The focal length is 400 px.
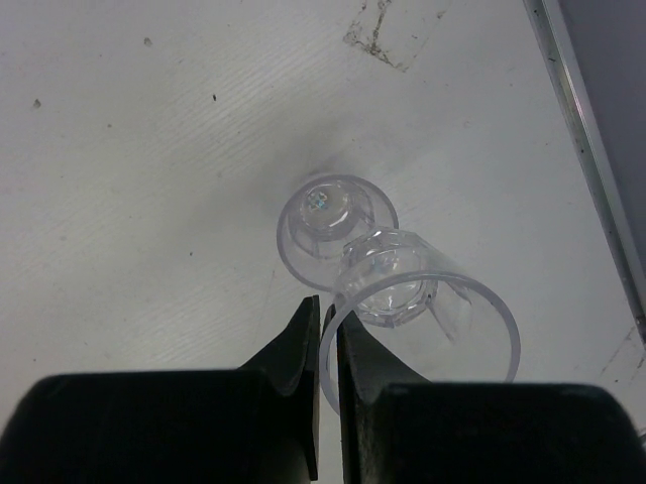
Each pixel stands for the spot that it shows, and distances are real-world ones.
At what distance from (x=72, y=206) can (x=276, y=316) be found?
0.152 m

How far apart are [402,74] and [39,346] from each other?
12.22 inches

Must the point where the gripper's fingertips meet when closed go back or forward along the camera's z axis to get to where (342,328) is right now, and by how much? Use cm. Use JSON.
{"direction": "back", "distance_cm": 3.6}

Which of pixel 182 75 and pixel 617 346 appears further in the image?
pixel 617 346

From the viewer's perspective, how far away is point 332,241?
0.189 m

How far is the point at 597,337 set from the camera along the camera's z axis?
333 mm

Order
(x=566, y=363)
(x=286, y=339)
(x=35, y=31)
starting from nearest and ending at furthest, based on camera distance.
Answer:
(x=286, y=339) → (x=35, y=31) → (x=566, y=363)

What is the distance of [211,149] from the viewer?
248mm

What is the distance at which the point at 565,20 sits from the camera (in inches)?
9.62

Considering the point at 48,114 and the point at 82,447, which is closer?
the point at 82,447

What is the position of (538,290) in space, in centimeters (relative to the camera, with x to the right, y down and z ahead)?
(16.3, 3.4, 31.1)

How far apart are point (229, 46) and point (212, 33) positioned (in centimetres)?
1.1

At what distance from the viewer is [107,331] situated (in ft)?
0.924

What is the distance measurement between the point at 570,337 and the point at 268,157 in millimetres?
286

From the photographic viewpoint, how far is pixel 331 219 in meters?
0.193

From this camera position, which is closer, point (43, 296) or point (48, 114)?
point (48, 114)

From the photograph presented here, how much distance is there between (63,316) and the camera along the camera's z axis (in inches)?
10.78

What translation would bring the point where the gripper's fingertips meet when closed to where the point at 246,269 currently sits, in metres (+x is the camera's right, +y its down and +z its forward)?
(-0.057, -0.003, 0.128)

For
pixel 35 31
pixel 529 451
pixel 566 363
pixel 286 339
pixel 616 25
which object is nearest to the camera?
pixel 529 451

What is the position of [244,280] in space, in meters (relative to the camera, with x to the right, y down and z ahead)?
(-0.061, 0.023, 0.280)

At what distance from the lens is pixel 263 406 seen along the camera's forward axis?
41 mm

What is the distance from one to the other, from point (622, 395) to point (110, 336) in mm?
440

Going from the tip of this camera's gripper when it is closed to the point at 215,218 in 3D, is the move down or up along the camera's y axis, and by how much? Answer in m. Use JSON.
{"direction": "up", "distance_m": 0.038}

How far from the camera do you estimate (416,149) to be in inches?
10.33

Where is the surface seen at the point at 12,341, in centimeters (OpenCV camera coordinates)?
(-22.4, 6.5, 27.6)

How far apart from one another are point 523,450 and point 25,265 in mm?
315

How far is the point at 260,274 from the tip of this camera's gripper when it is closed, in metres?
0.139
